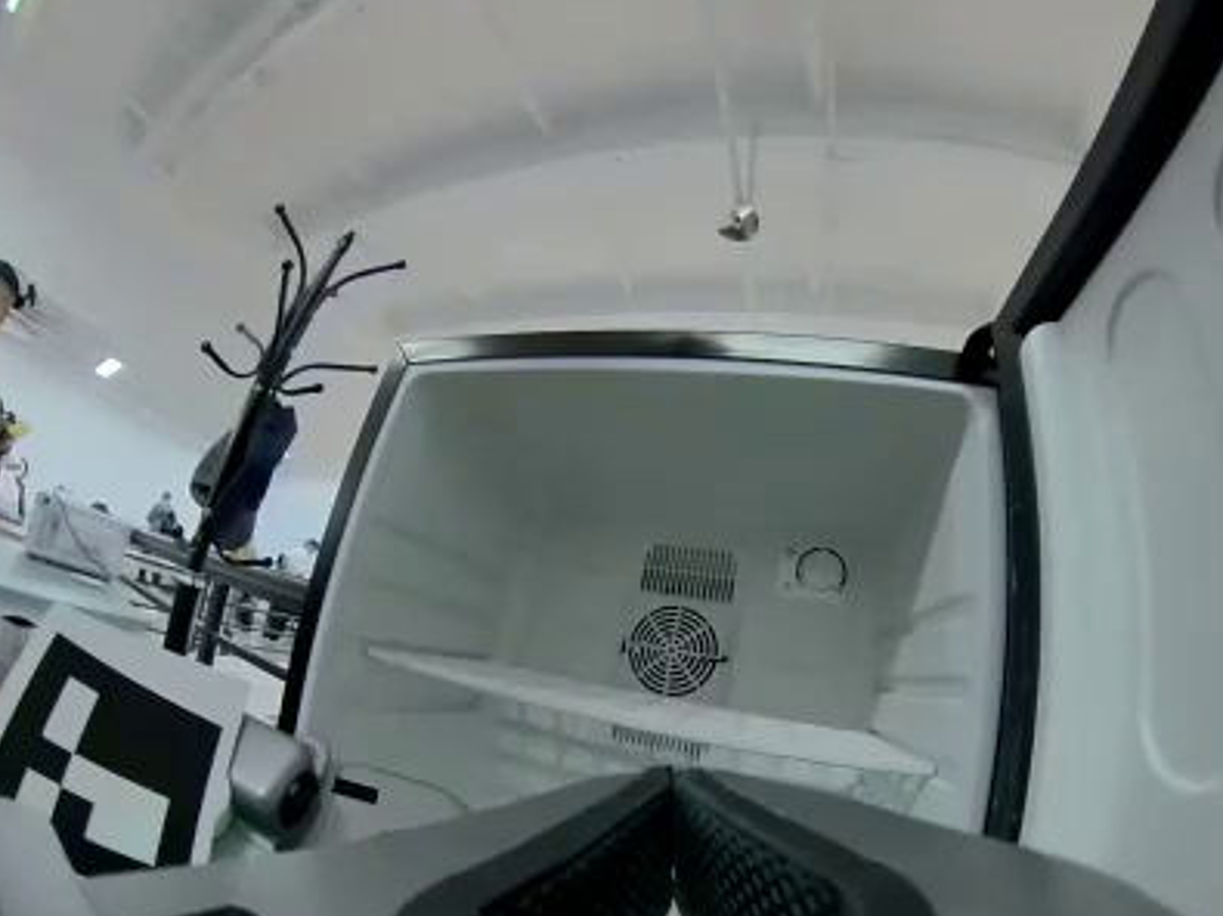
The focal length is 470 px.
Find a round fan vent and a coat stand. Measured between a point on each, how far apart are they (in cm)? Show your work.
Round fan vent: at (673, 648), depth ~ 44.1 cm
Coat stand: at (301, 311), depth ~ 92.9 cm
Gap across the image ~ 112.4 cm
Depth gap = 92.9 - 44.1 = 48.8 cm
Distance = sqrt(gap across the image**2 + depth gap**2) = sqrt(112.4**2 + 48.8**2) = 122.5 cm
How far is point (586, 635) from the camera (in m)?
0.462
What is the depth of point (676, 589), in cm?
45.7
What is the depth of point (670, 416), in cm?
32.5
